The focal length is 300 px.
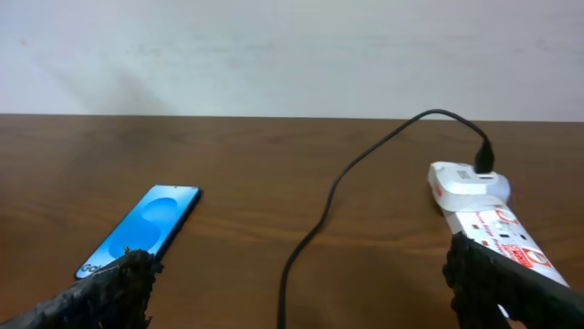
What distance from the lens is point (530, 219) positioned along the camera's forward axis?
0.337 m

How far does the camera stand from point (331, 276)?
0.287 meters

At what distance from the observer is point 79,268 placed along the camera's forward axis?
30.3 cm

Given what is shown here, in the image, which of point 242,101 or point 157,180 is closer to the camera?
point 157,180

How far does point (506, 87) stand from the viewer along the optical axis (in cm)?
53.1

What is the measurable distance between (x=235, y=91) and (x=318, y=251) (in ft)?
1.349

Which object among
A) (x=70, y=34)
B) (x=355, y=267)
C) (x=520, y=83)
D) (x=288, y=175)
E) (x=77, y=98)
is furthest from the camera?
(x=77, y=98)

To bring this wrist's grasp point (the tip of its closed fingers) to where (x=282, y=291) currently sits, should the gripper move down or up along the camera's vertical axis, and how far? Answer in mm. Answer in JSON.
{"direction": "down", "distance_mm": 84}

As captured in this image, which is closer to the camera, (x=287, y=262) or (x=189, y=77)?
(x=287, y=262)

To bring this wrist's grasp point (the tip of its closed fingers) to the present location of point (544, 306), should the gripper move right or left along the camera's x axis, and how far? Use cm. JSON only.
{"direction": "right", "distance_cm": 5.1}

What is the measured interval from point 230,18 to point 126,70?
0.264 m

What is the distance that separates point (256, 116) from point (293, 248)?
0.378 meters

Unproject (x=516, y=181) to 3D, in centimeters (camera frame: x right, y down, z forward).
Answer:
(31.0, 2.5, 39.9)

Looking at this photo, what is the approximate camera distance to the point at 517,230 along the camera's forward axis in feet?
0.930

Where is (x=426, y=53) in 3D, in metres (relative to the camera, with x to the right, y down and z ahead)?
(0.244, -0.195, 0.523)

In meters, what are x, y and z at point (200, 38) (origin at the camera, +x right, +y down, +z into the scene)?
(-0.172, -0.240, 0.569)

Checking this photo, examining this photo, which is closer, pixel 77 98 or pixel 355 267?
pixel 355 267

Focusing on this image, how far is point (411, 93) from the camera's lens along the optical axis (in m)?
0.563

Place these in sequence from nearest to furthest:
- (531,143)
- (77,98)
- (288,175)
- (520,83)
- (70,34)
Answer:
(288,175) < (531,143) < (520,83) < (70,34) < (77,98)

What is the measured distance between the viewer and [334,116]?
609 millimetres

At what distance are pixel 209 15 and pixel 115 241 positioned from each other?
1.386ft

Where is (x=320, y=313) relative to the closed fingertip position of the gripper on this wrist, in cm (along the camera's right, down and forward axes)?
(2.7, 9.5, 16.0)

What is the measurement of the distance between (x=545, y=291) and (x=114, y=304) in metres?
0.100

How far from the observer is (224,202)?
39.3 centimetres

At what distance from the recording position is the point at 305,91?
0.592 m

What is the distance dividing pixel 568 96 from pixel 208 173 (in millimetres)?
642

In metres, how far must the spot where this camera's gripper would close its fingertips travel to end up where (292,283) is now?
0.203
